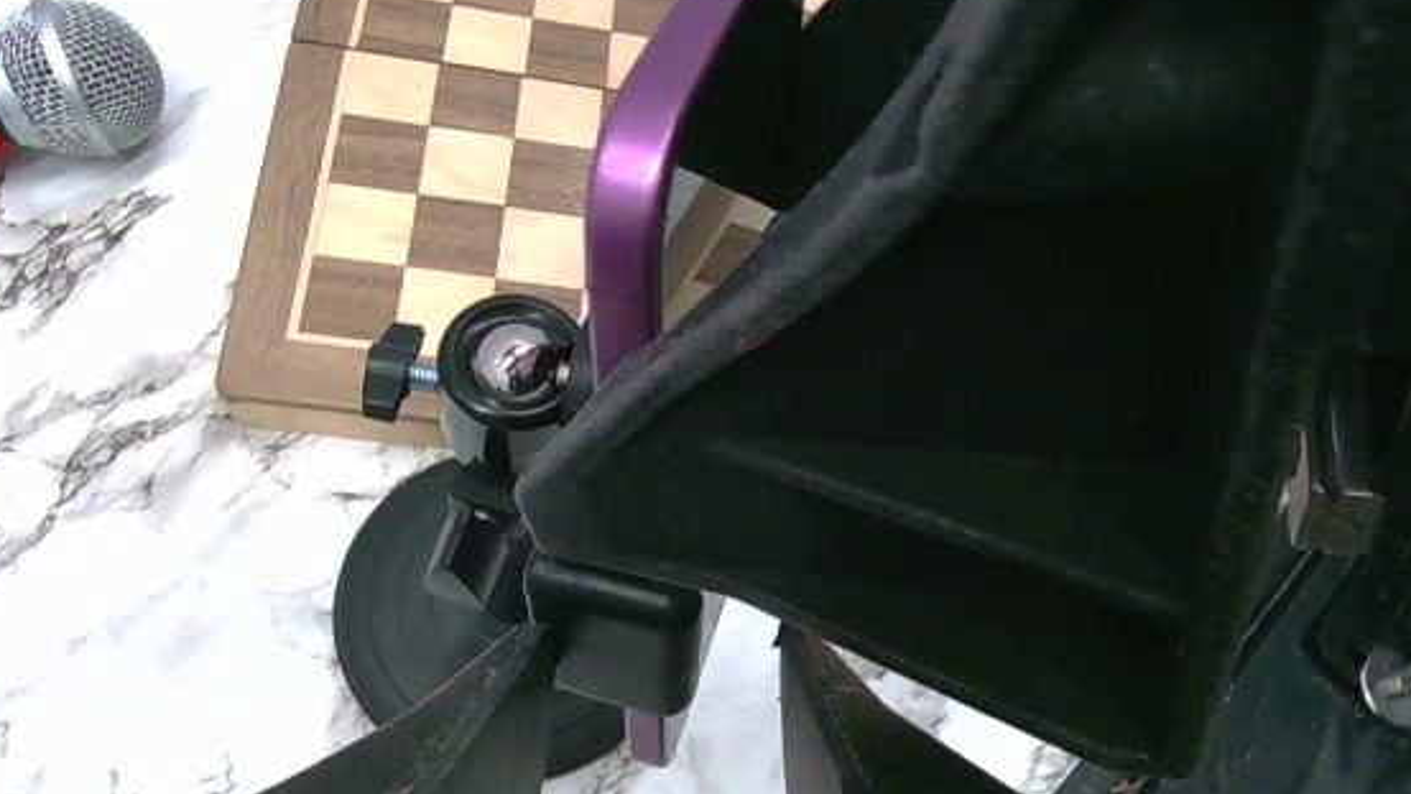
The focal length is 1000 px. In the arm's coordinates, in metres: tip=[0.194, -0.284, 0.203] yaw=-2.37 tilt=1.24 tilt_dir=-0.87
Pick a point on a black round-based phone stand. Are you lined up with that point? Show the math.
Black round-based phone stand: at (406, 639)
Where the gripper would land if lowered straight down: (663, 651)
Gap right in the picture ≈ -0.056 m
Gap up in the picture ≈ 0.042 m
Picture right, in the arm's axes = (cos(yaw), sin(yaw)) = (cos(-2.37), sin(-2.37)) = (-0.717, -0.697)
Picture up, in the arm's axes = (-sin(yaw), cos(yaw)) = (0.697, -0.717)
Move = gap right * picture right + gap up * picture up = -0.056 * (-0.717, -0.697) + 0.042 * (0.697, -0.717) = (0.069, 0.009) m
Goal = tip + move = (0.194, -0.284) + (0.069, 0.009) = (0.263, -0.275) m
Length of the move = sqrt(0.069^2 + 0.009^2) = 0.070 m
Lined up (within 0.02 m)? 0.070 >= 0.02, so no
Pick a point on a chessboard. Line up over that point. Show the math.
Chessboard: at (470, 34)
Where the gripper would land if lowered straight down: (663, 651)
Gap right in the picture ≈ -0.055 m
Gap up in the picture ≈ 0.274 m
Picture right, in the arm's axes = (cos(yaw), sin(yaw)) = (cos(-2.37), sin(-2.37)) = (-0.717, -0.697)
Picture up, in the arm's axes = (-sin(yaw), cos(yaw)) = (0.697, -0.717)
Move = gap right * picture right + gap up * picture up = -0.055 * (-0.717, -0.697) + 0.274 * (0.697, -0.717) = (0.230, -0.158) m
Goal = tip + move = (0.194, -0.284) + (0.230, -0.158) = (0.424, -0.442) m
Length of the move = sqrt(0.230^2 + (-0.158)^2) = 0.279 m
Lined up to begin with (within 0.02 m)? 0.279 >= 0.02, so no
